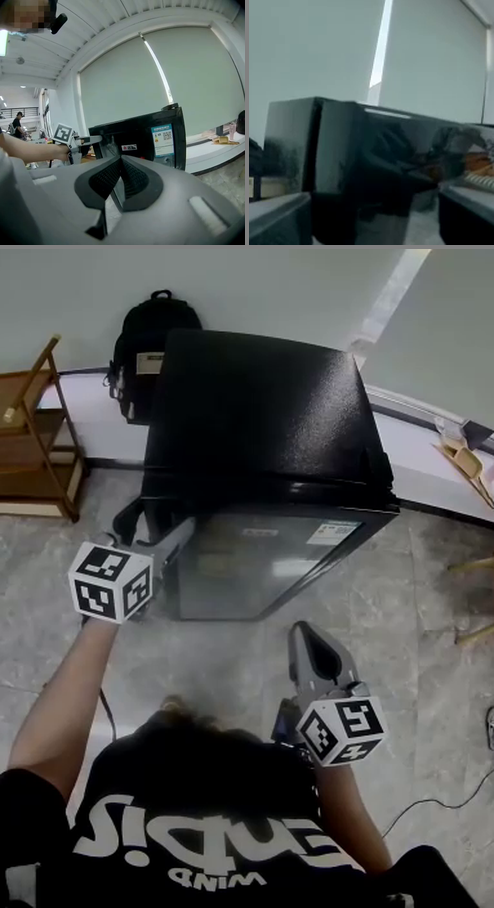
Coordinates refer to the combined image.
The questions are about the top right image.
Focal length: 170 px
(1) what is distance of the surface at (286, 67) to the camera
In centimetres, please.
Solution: That's 78.3 centimetres.
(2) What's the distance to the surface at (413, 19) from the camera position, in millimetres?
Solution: The camera is 1174 millimetres from the surface at (413, 19).
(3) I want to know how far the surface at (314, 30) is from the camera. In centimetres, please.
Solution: 82.8 centimetres or so.
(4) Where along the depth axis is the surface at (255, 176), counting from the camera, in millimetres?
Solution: The depth is 598 millimetres.
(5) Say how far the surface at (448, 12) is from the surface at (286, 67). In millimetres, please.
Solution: Just about 1536 millimetres.
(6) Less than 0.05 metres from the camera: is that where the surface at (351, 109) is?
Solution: No
